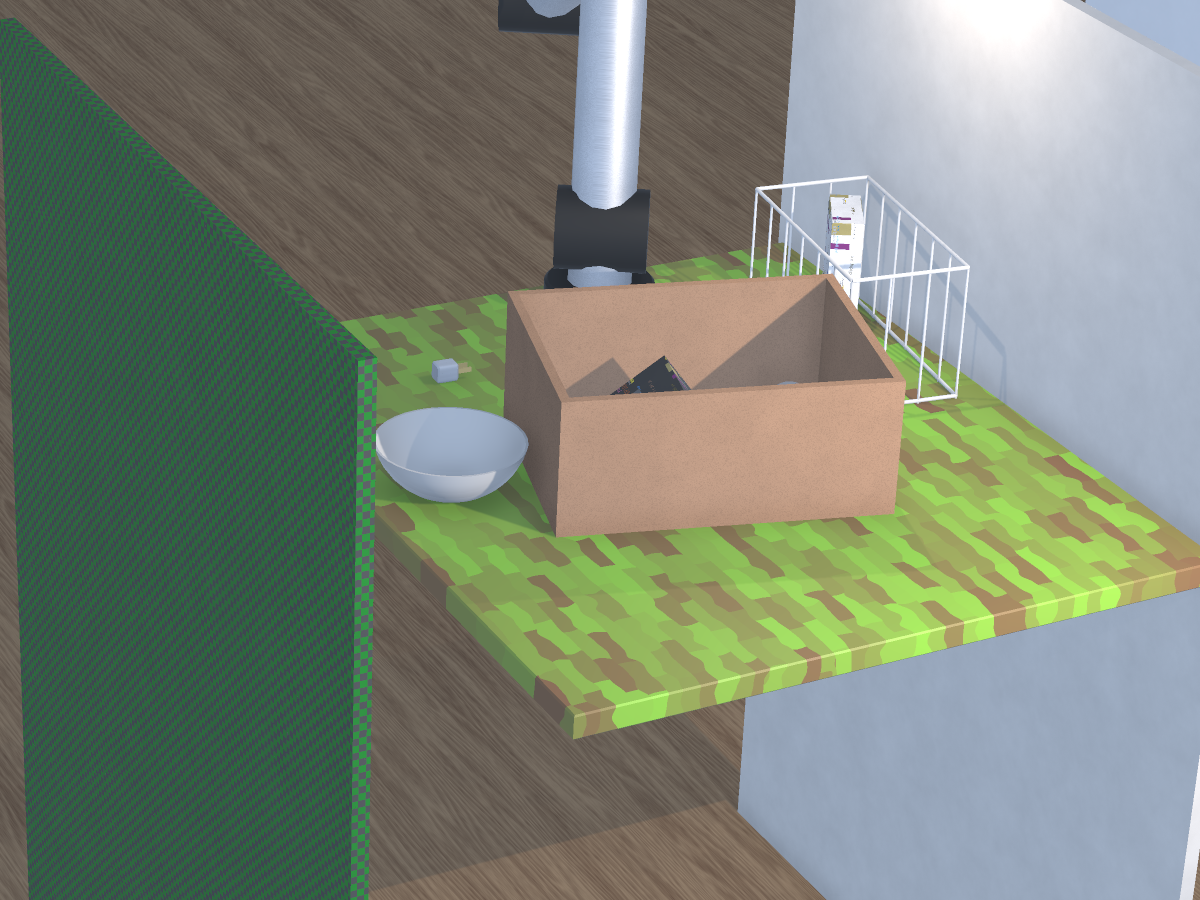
Farther one, pixel (238,508) or pixel (592,213)?
=> pixel (592,213)
If I'm looking through this camera, how far away is the charger @ (448,370)? No need to be exact.
=> 4.4 metres
What distance separates the bowl @ (450,452) from the camera? No need to be exact.
=> 4.2 metres
camera to pixel (682,323) distance pls
No need to be exact.
=> 4.3 metres
Assess if pixel (56,614) is at a larger distance from the camera than pixel (547,231). (yes/no)
=> no
